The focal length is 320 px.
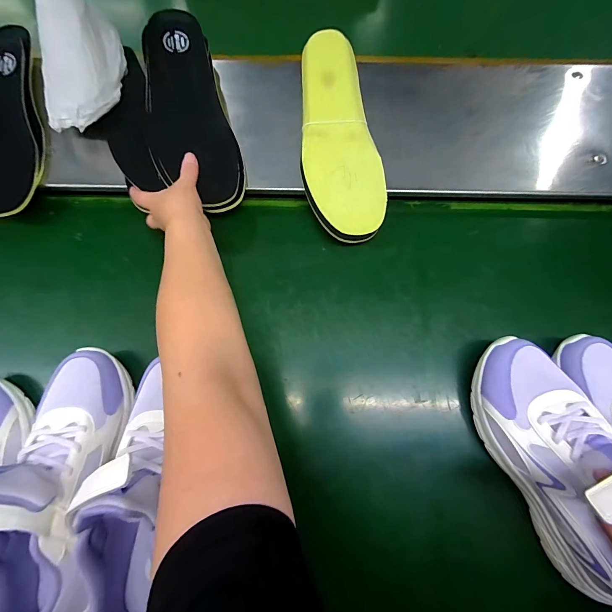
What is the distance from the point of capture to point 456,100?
1.662ft

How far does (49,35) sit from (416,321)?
0.629 metres

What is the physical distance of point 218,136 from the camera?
0.437 m

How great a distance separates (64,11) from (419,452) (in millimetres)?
731

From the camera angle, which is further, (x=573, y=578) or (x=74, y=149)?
(x=74, y=149)

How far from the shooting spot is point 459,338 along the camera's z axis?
0.424 meters

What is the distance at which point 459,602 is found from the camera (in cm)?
32.2

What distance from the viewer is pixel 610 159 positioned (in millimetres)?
479

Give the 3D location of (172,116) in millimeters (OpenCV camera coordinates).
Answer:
(-180, -255, 431)

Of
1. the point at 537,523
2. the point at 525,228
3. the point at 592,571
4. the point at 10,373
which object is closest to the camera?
the point at 592,571

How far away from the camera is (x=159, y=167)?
0.420 metres

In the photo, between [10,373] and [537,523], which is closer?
[537,523]

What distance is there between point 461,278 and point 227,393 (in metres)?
0.373

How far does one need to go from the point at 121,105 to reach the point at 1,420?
0.427 m

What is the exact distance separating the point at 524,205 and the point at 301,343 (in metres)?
0.384

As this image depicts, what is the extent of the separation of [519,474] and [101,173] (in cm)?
71.2

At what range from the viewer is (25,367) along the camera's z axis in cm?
41.9

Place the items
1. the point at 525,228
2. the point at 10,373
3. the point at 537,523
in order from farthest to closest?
the point at 525,228
the point at 10,373
the point at 537,523

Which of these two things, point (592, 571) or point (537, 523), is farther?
point (537, 523)

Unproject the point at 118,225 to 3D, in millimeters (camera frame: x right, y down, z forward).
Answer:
(-277, -119, 474)

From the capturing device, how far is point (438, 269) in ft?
1.486

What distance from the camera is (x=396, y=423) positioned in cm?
39.1

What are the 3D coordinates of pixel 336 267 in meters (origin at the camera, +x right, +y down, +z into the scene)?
(0.043, -0.053, 0.447)
